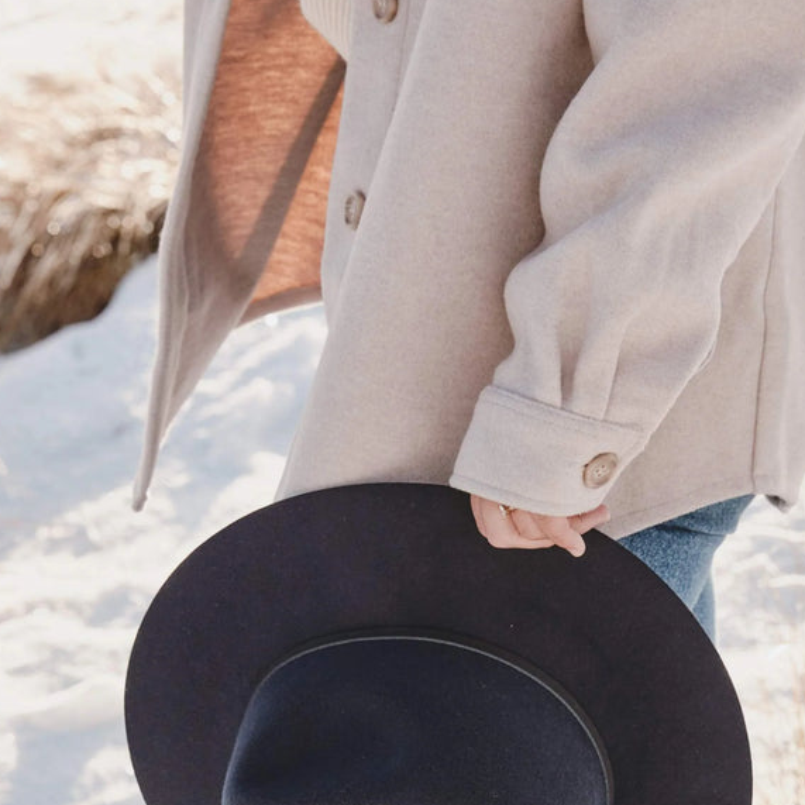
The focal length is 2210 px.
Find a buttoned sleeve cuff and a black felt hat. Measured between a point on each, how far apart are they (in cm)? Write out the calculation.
Buttoned sleeve cuff: at (542, 454), depth ≈ 126.3 cm
Black felt hat: at (439, 750), depth ≈ 129.3 cm
Difference across the image ≈ 18.2 cm
Depth difference = 129.3 - 126.3 = 3.0 cm
Distance = √(difference across the image² + depth difference²) = √(18.2² + 3.0²) = 18.4 cm
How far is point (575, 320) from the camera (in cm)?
125.8
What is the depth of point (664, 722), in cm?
135.4
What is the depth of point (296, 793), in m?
1.270
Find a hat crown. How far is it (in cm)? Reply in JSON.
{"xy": [419, 795], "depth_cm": 128.2}
